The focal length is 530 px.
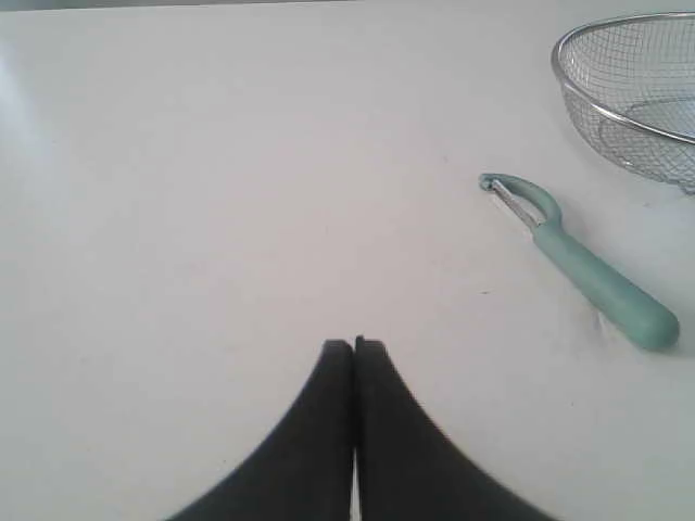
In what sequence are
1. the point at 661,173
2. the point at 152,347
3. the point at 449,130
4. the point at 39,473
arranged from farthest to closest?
the point at 449,130 → the point at 661,173 → the point at 152,347 → the point at 39,473

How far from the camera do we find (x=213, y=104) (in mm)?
461

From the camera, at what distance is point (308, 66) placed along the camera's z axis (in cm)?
52.1

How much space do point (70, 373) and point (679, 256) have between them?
1.121 ft

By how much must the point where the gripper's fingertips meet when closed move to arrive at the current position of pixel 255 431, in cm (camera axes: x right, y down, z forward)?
(-4.1, 5.4, 11.8)

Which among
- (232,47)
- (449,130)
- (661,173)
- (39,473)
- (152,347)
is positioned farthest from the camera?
(232,47)

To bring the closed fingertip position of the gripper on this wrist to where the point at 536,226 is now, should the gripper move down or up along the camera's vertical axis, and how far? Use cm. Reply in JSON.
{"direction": "up", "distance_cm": 3.8}

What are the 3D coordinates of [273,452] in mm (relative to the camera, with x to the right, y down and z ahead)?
(-10, 30, 75)

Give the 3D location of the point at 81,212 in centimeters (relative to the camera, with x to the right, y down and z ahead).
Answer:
(-17.1, -1.6, 34.8)

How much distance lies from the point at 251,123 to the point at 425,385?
0.890ft

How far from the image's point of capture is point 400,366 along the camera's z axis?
10.29 inches

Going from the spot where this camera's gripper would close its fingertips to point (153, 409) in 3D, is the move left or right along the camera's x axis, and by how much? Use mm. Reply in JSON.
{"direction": "left", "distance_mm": 89}

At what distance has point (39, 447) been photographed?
0.230 meters

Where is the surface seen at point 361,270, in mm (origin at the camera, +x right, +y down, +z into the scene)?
(9, 20, 311)

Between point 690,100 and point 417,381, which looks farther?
point 690,100

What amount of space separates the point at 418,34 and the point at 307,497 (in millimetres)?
575

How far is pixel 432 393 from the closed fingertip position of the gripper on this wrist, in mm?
143

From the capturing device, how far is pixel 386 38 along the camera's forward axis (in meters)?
0.569

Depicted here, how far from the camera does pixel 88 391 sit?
0.251 metres

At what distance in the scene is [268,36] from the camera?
0.578 meters

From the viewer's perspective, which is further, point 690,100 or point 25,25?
point 25,25

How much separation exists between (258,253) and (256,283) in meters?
0.025

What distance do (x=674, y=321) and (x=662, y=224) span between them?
0.103 m

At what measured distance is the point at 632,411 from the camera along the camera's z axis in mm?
245

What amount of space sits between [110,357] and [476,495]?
9.53 inches

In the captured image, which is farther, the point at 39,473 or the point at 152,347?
the point at 152,347

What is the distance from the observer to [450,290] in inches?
11.83
